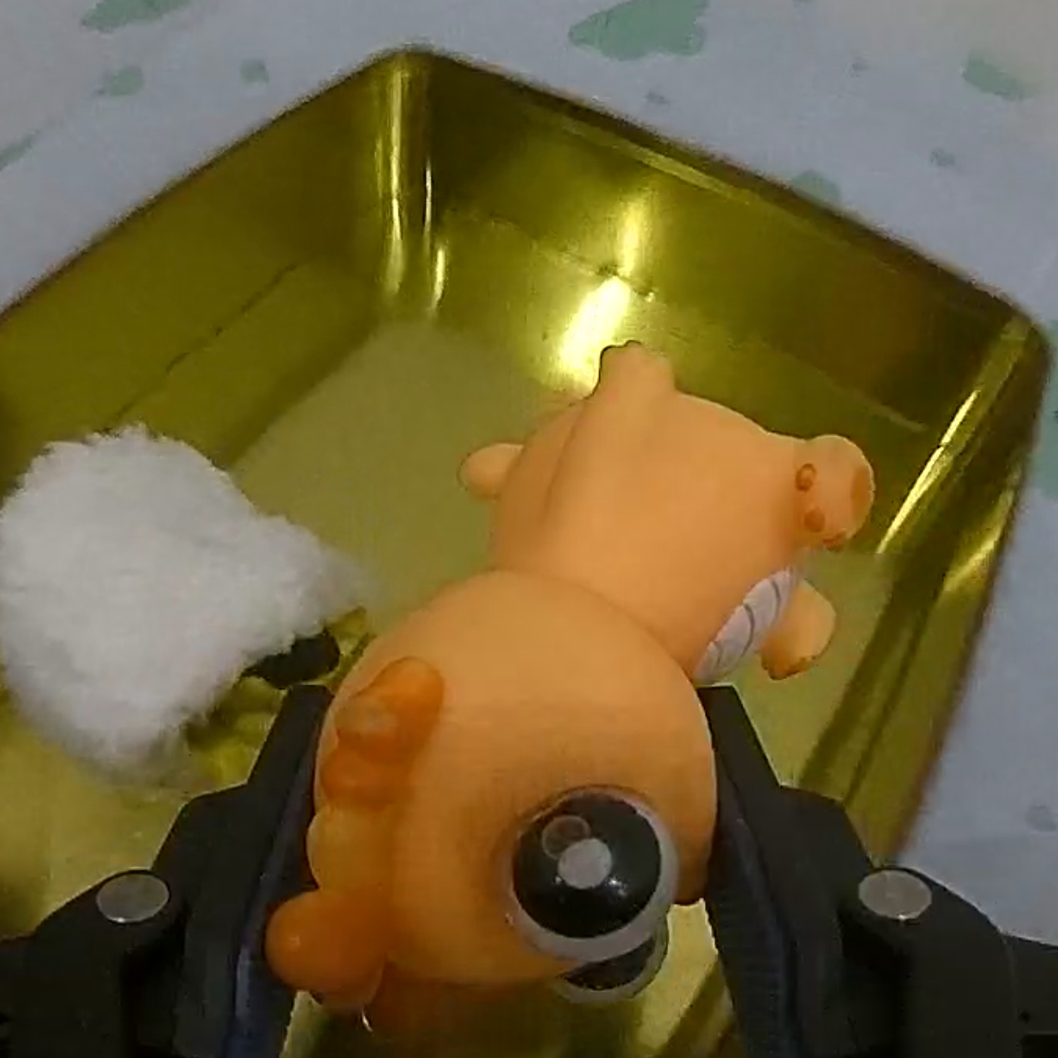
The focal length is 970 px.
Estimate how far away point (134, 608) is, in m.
0.140
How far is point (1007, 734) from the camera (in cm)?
17.7
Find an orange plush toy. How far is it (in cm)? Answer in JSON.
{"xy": [513, 768], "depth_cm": 8.0}
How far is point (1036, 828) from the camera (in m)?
0.164
